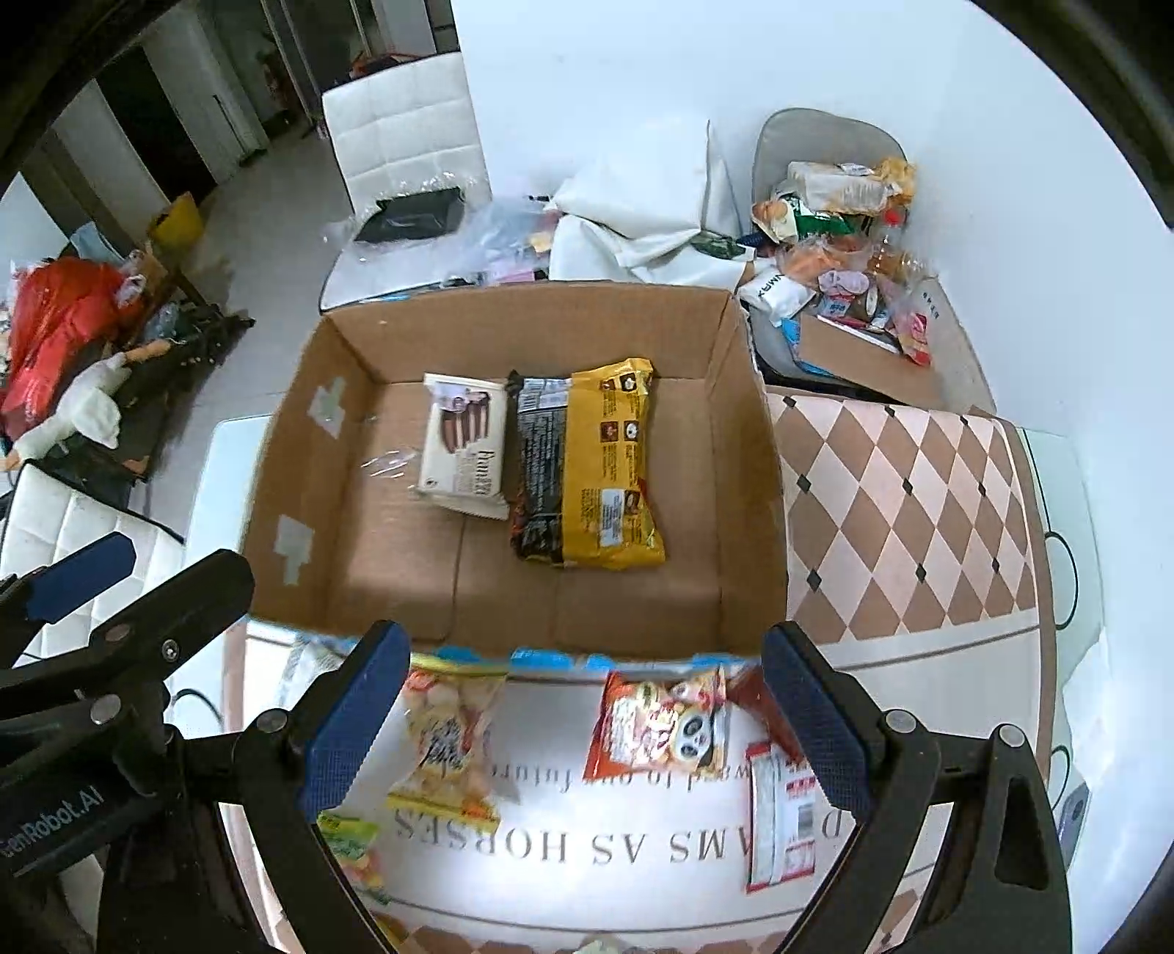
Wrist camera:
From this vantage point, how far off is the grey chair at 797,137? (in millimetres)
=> 608 millimetres
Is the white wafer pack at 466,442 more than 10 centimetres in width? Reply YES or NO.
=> NO
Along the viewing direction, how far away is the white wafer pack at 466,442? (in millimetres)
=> 330 millimetres
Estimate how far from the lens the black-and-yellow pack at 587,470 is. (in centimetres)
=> 30.6 centimetres
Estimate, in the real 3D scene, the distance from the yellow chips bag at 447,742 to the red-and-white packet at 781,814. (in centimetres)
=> 24.7 centimetres
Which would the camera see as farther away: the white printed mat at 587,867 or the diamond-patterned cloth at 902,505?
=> The diamond-patterned cloth
